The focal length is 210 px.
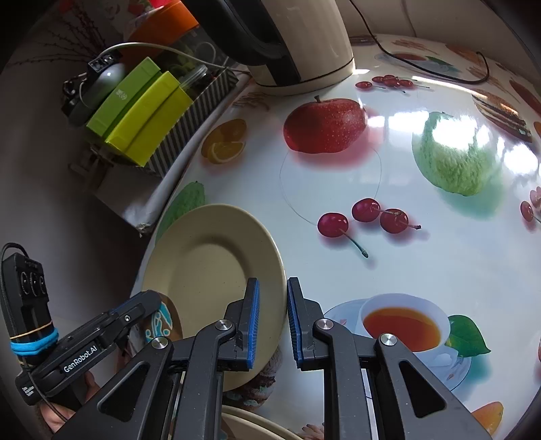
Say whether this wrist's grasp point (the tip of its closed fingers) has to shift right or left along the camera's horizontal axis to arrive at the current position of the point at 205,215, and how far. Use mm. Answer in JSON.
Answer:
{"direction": "left", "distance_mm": 55}

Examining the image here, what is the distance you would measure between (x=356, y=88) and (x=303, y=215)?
0.533 feet

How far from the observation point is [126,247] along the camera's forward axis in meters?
0.837

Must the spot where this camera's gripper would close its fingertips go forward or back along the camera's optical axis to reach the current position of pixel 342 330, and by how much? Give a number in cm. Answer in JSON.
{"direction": "back", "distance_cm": 5.6}

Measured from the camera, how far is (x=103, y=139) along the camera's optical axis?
9.07 inches

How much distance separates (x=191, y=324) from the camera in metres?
0.147

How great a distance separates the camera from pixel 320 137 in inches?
6.58

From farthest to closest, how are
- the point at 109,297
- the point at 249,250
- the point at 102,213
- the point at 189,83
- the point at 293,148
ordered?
the point at 109,297
the point at 102,213
the point at 189,83
the point at 293,148
the point at 249,250

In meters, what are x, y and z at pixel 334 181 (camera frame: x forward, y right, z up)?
(0.146, 0.048, 0.036)

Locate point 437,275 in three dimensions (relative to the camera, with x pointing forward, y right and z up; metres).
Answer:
(0.093, 0.101, -0.028)

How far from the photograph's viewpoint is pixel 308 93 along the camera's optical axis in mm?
200

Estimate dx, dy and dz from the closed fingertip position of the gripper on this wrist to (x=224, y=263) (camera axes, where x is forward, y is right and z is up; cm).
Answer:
(2.2, -3.6, 1.1)

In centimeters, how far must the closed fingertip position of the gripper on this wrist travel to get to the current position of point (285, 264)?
1.9

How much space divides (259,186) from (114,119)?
27.7 centimetres

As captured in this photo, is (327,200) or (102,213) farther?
(102,213)

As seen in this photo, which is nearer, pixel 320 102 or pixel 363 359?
pixel 363 359

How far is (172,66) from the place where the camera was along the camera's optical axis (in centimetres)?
28.1

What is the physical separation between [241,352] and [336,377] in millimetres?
36

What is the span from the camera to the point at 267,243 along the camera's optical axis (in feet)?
0.427

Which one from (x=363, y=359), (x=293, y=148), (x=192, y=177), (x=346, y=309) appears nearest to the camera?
(x=363, y=359)

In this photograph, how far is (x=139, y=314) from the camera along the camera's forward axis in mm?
137

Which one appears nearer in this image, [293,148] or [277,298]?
[277,298]

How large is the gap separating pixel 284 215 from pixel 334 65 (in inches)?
7.30

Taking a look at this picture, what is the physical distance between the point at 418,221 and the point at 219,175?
0.184m

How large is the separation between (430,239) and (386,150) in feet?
0.252

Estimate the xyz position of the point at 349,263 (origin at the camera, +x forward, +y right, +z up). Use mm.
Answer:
(122, 49, -21)

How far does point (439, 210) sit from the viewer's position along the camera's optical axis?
0.341ft
